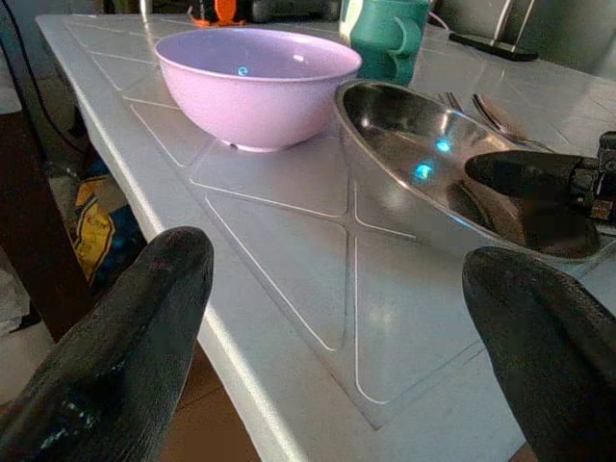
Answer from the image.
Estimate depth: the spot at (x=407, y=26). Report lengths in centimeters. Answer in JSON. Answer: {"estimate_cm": 32.6}
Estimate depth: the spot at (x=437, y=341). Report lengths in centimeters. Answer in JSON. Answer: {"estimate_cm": 16.4}
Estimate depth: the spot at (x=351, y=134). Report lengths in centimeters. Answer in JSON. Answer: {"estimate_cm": 20.0}
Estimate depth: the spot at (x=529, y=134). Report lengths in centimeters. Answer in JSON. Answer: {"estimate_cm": 39.9}
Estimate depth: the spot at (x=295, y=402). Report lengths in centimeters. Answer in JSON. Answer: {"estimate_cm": 13.7}
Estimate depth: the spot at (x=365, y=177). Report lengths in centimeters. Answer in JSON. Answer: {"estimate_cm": 20.1}
